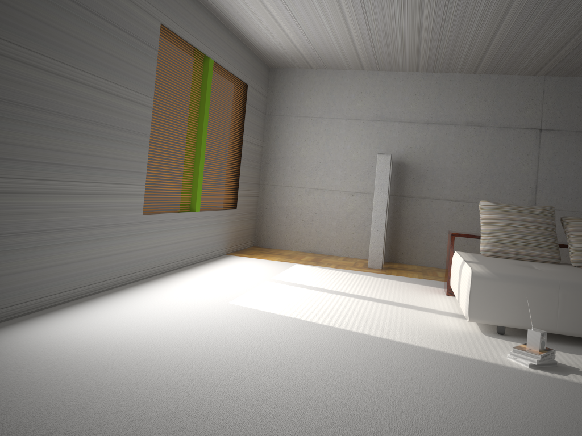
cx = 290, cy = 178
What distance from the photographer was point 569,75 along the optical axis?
7.65 m

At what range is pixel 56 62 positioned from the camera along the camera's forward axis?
143 inches

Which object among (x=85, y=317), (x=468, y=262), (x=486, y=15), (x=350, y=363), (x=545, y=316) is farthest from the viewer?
(x=486, y=15)

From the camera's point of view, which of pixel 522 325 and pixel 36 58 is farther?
pixel 522 325

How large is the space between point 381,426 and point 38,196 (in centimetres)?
274

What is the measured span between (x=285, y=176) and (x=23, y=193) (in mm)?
5517

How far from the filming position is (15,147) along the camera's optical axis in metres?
3.33

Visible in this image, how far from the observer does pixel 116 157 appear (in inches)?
176

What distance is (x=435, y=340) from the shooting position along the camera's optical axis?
3828 millimetres

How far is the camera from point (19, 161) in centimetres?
337

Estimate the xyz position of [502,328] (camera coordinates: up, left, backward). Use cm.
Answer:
(-125, -175, -416)

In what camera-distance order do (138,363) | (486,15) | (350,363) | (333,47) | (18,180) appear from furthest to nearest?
(333,47), (486,15), (18,180), (350,363), (138,363)

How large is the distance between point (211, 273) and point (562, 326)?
3544 mm

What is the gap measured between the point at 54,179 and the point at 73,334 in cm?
117

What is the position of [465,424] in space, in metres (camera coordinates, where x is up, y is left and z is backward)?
(-1.19, -0.84, -2.41)

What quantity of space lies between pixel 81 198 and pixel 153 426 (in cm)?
238

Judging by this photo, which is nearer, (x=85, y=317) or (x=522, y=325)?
(x=85, y=317)

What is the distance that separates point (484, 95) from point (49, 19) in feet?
21.4

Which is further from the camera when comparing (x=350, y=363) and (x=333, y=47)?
(x=333, y=47)

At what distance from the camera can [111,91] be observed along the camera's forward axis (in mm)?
4313

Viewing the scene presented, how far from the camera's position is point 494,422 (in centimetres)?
246

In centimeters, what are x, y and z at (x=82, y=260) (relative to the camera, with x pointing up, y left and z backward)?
(-68, 171, -412)

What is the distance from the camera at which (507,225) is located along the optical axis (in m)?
5.39
